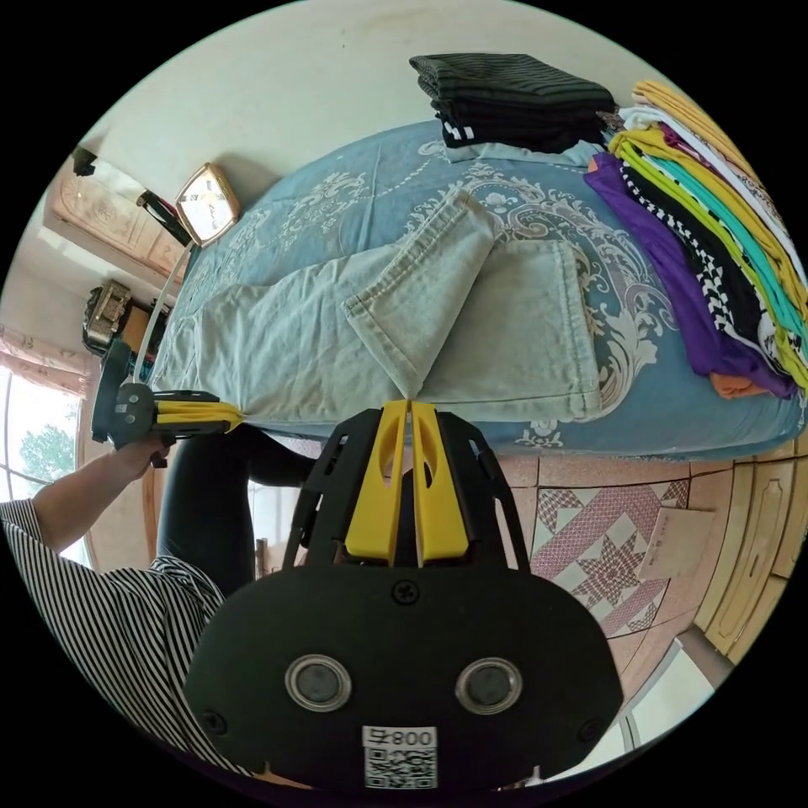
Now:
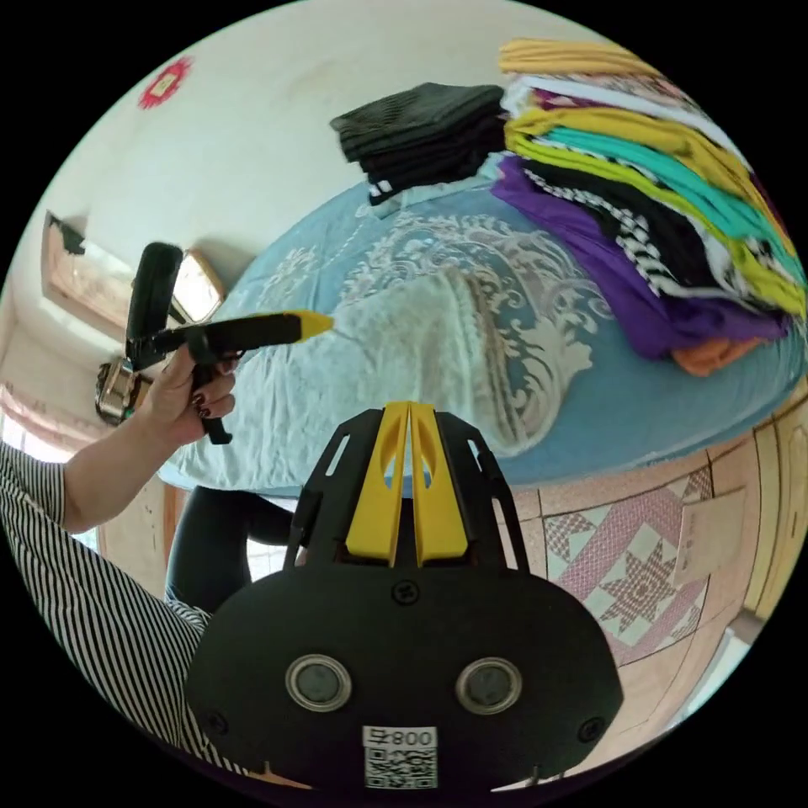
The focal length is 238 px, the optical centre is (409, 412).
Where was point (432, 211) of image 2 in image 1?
[514, 172]
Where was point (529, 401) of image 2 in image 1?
[609, 378]
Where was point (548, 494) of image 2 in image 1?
[547, 467]
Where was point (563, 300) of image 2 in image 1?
[640, 301]
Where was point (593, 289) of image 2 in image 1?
[662, 299]
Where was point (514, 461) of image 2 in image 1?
[584, 428]
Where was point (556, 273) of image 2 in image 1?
[635, 274]
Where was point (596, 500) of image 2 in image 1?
[587, 481]
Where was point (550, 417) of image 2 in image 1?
[622, 397]
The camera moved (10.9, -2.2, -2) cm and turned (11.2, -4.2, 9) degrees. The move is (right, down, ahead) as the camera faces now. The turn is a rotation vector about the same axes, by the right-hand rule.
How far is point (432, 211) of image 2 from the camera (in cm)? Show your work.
In image 1: (514, 172)
Lens distortion: too large to triangulate
Depth ≈ 38.4 cm
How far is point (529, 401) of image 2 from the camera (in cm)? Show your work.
In image 1: (609, 378)
Lens distortion: too large to triangulate
Depth ≈ 21.0 cm
